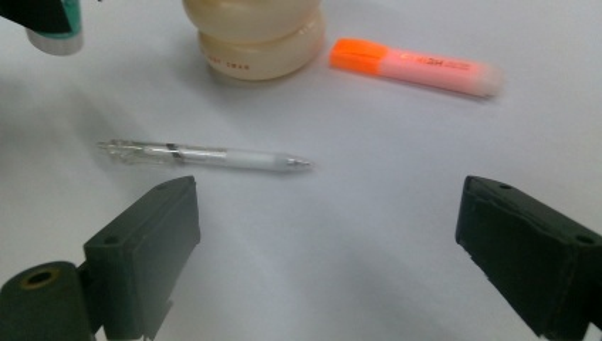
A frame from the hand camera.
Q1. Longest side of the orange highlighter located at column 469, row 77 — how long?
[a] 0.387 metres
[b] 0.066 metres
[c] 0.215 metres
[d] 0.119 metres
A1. [d] 0.119 metres

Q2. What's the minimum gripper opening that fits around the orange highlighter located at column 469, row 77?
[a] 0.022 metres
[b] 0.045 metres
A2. [a] 0.022 metres

